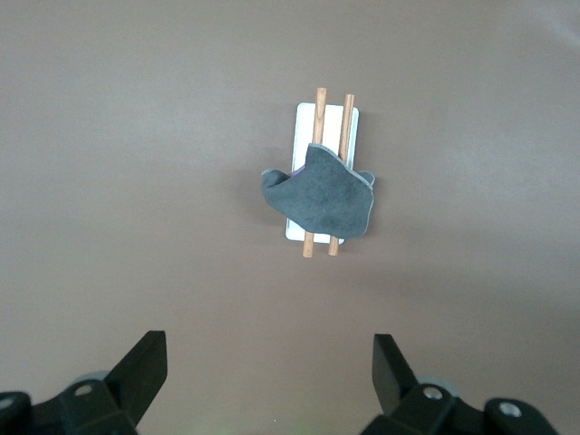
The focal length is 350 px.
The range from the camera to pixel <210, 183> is 64.2 centimeters.
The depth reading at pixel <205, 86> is 61.8 centimeters.
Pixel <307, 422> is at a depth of 69.8 centimeters.
